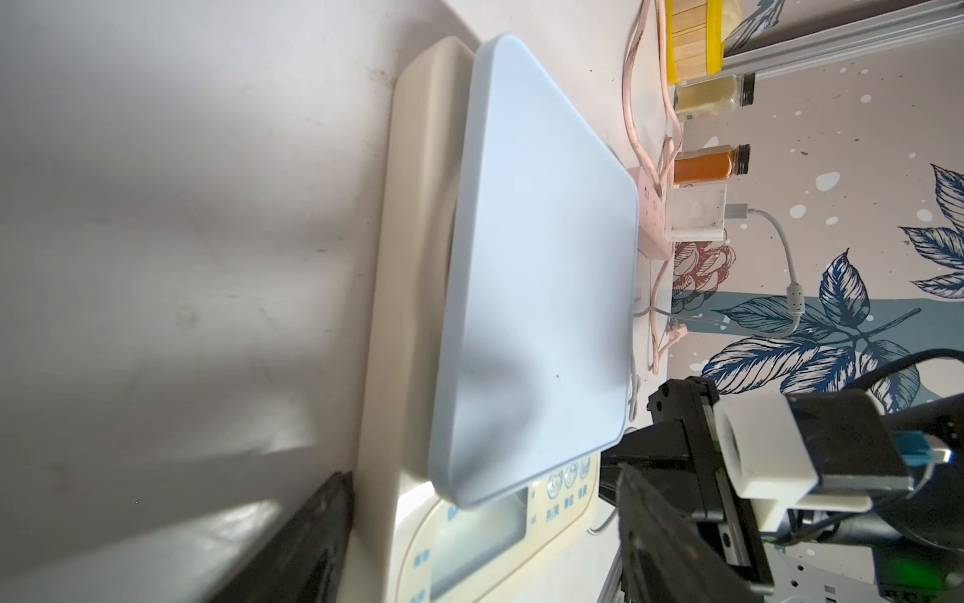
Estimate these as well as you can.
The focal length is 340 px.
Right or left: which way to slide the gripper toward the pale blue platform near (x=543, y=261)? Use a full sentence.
Horizontally, the pale blue platform near (x=543, y=261) is offset from the gripper to the right.
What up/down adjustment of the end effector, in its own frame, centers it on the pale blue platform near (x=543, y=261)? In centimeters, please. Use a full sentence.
The up/down offset of the pale blue platform near (x=543, y=261) from the tool axis, in the end effector's frame, is 4.6 cm up.
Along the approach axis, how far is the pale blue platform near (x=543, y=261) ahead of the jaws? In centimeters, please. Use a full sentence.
For the fingertips to be even with the pale blue platform near (x=543, y=261), the arm must advance 4.3 cm.
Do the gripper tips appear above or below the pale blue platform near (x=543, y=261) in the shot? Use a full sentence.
In the shot, the gripper tips are below the pale blue platform near (x=543, y=261).
